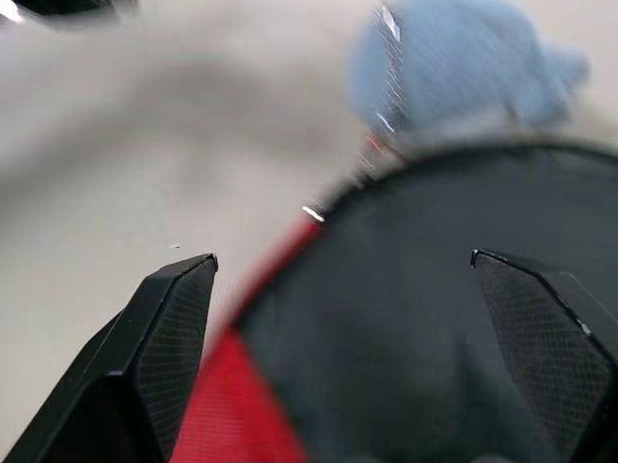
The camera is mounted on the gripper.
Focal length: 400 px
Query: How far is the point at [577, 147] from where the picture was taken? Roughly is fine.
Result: Approximately 7 inches.
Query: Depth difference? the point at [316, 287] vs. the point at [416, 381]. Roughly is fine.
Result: Approximately 1 inch.
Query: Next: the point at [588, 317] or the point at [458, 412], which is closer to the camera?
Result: The point at [588, 317].
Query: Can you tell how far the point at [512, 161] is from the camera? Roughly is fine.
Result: Approximately 7 inches.
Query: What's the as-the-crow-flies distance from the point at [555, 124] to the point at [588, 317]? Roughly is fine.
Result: Approximately 6 inches.
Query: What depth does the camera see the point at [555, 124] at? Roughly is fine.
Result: Approximately 8 inches.
